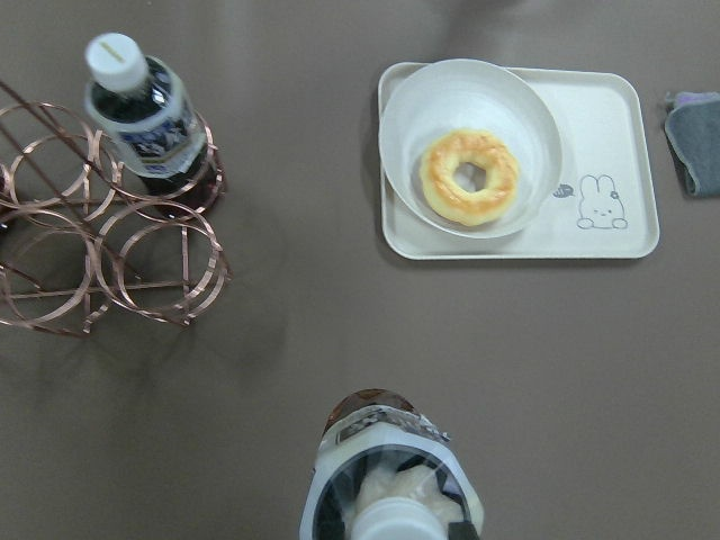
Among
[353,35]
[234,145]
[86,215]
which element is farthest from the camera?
[353,35]

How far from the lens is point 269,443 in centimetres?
47.7

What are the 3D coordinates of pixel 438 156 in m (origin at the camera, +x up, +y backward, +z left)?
(0.117, -0.528, -0.078)

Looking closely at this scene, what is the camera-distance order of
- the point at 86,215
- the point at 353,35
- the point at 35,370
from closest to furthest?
the point at 35,370 < the point at 86,215 < the point at 353,35

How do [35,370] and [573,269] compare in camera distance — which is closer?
[35,370]

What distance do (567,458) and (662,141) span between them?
384 millimetres

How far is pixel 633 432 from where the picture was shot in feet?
1.758

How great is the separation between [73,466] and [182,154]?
11.24 inches

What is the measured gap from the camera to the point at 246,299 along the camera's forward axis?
0.500 m

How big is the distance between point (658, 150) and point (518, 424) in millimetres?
365

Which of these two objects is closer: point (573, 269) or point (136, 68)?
point (136, 68)

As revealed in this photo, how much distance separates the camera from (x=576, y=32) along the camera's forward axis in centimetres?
63.0

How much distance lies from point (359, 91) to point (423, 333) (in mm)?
268

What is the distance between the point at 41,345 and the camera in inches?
18.19

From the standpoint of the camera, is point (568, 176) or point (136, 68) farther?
point (568, 176)

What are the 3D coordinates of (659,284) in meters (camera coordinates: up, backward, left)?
(-0.012, -0.576, -0.330)

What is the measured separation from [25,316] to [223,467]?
22.2 centimetres

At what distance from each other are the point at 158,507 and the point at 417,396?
251mm

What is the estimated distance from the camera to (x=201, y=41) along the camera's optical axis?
0.547 m

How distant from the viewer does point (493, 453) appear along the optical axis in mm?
508

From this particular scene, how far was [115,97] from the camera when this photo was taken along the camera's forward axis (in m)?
0.325

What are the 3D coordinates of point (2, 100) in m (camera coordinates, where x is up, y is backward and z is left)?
(0.166, -0.501, 0.345)

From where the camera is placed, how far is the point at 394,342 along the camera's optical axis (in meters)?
0.515
